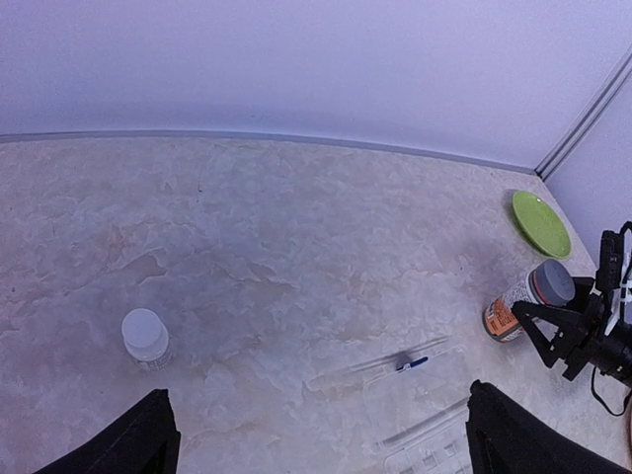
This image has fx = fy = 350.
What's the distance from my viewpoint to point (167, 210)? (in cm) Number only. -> 34.0
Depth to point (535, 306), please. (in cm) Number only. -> 30.2
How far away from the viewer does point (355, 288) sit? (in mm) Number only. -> 353
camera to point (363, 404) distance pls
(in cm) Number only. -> 28.0
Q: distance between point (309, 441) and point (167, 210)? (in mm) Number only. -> 260
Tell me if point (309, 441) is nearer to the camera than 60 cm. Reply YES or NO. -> YES
